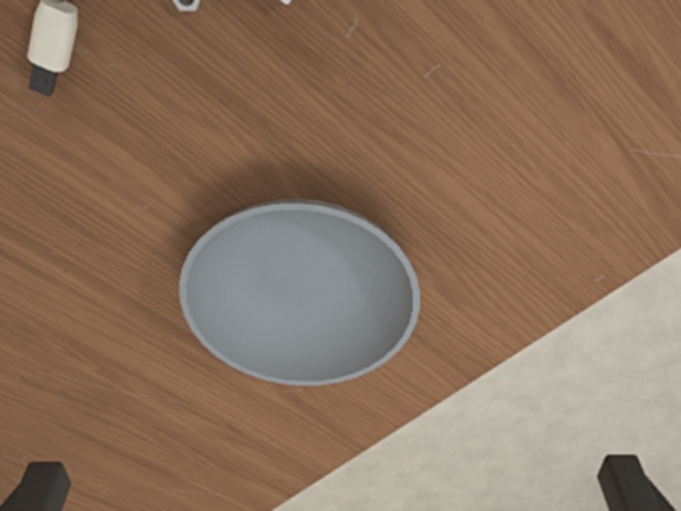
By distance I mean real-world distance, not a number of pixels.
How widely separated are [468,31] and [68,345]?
0.256 meters

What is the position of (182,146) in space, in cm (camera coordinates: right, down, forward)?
(-6.6, -4.6, 27.5)

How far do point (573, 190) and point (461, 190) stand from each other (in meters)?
0.049

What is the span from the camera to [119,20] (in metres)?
0.243

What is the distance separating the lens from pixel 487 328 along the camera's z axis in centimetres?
33.3

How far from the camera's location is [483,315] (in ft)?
1.074

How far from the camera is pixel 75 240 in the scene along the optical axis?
1.003 ft

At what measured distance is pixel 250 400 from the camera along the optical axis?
1.218 feet

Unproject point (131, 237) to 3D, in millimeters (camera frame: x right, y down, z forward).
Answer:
(-97, -8, 304)

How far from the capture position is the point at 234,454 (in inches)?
15.83

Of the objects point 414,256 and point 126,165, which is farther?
point 414,256

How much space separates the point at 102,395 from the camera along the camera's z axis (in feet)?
1.218

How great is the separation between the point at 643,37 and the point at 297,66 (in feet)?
0.430

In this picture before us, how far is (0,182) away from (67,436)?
17.8 centimetres

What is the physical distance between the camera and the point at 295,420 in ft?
1.250

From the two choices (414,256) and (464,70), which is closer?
(464,70)
